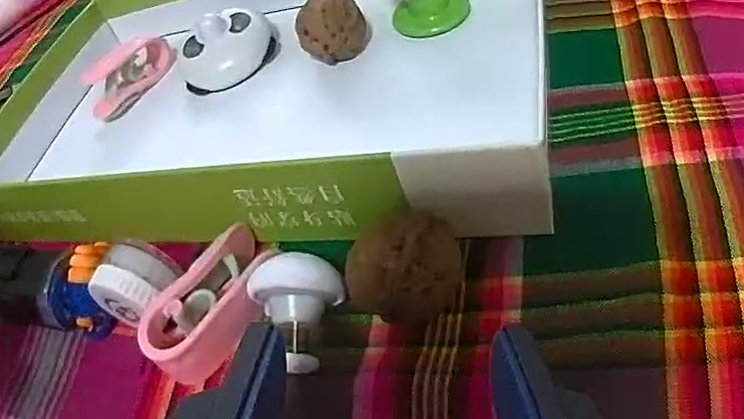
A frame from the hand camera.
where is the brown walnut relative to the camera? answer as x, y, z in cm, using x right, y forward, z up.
[0.5, 14.4, -1.9]
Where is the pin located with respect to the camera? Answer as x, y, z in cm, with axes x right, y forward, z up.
[-2.1, 15.2, -2.7]
